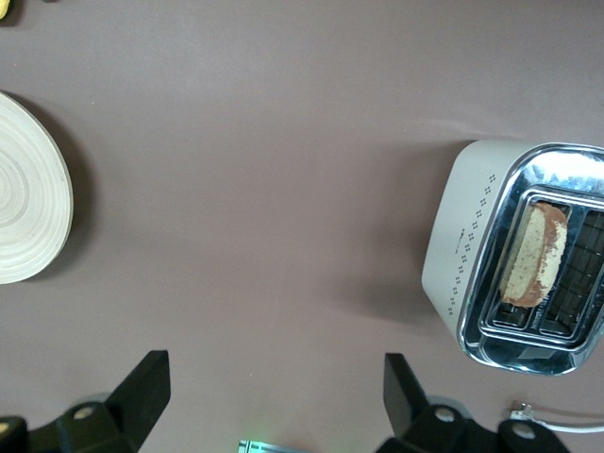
<question>So how far away from us is the point at <316, 26> in this picture?</question>
<answer>0.485 metres</answer>
<question>Identify whichever of the point at <406, 228> and the point at <510, 338> lies farther from the camera.</question>
<answer>the point at <406, 228></answer>
<question>Distance of the point at <212, 433> from the lens?</question>
<answer>0.665 metres</answer>
<question>Which of the point at <551, 21> or the point at <545, 204> is the shorter distance from the camera?</question>
<answer>the point at <545, 204></answer>
<question>Checking: how far is the point at <450, 187> from my camera right now?</question>
<answer>0.501 metres</answer>
<question>Compute the norm of the vector from the point at <212, 433> to the point at <545, 204>.</question>
<answer>0.648 metres</answer>
